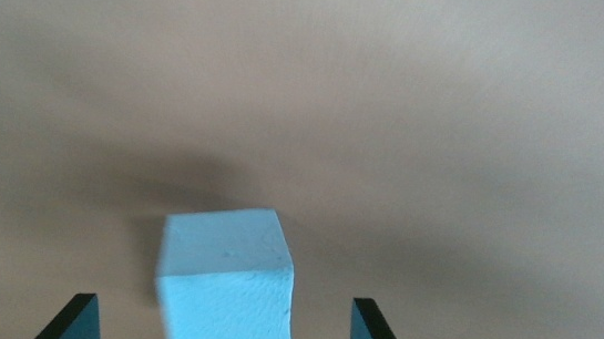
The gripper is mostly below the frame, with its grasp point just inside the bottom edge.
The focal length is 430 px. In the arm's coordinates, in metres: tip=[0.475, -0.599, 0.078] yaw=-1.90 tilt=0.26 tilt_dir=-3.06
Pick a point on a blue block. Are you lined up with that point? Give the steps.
Blue block: pixel (226, 295)
Where the gripper would land: (225, 323)
Offset right in the picture ≈ 0.001 m
Offset up in the picture ≈ 0.016 m
Picture right, in the arm's axes = (cos(yaw), sin(yaw)) = (cos(-1.90), sin(-1.90)) = (-0.323, -0.946)
Picture up, in the arm's axes = (-sin(yaw), cos(yaw)) = (0.946, -0.323)
Move = offset right × picture right + offset up × picture up = 0.001 × (-0.323, -0.946) + 0.016 × (0.946, -0.323) = (0.015, -0.006) m
New position = tip + move = (0.475, -0.599) + (0.015, -0.006) = (0.490, -0.605) m
Distance to move = √(0.015² + (-0.006)²) = 0.016 m
Lined up (within 0.02 m)? 0.016 < 0.02, so yes
